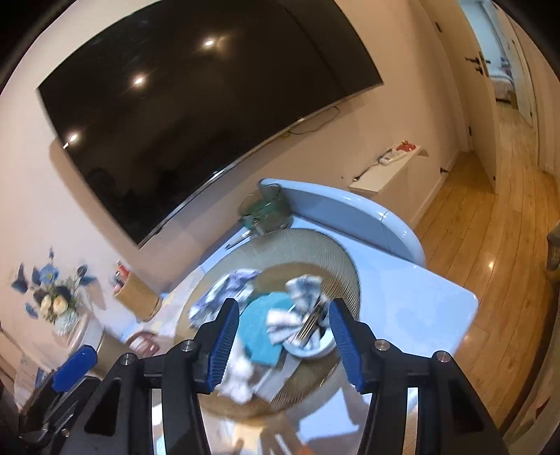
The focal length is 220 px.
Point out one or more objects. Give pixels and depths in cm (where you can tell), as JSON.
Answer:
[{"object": "table", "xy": [420, 291], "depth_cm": 23.4}, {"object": "floor", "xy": [490, 245]}]

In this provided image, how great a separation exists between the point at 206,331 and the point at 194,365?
0.02 m

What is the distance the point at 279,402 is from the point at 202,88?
0.57 meters

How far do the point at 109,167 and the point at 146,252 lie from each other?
0.26m

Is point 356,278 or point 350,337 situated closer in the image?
point 350,337

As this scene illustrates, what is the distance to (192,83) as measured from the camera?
0.34m

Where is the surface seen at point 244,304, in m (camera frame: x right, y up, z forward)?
(-0.050, -0.074, 0.274)

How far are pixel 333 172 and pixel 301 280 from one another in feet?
2.03

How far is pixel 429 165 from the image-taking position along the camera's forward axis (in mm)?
1120

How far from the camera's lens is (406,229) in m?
0.26

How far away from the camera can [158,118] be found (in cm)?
33.5

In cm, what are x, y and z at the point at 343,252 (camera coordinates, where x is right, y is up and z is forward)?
(7.5, -0.5, 25.8)

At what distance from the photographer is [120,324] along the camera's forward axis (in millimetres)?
518

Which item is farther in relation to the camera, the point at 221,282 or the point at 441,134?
the point at 441,134

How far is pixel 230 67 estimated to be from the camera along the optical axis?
36.0 centimetres

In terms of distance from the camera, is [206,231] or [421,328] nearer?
[421,328]

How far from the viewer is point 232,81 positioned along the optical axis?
14.84 inches

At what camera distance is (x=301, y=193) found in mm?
403
